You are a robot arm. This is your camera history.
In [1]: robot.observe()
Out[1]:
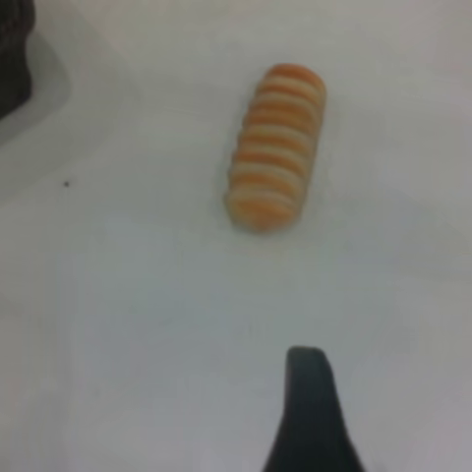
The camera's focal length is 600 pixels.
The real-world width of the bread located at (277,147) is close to 6.3 centimetres.
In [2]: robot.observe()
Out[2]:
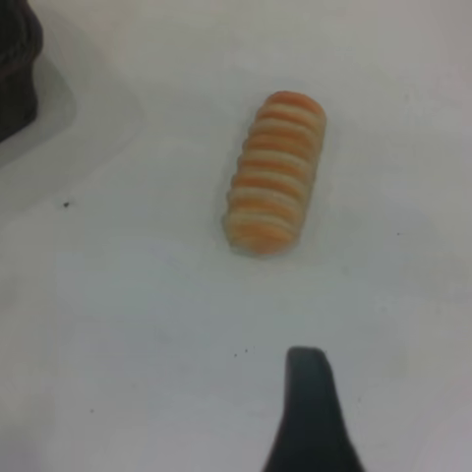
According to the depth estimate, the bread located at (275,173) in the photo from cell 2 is 46.5 centimetres from the camera.
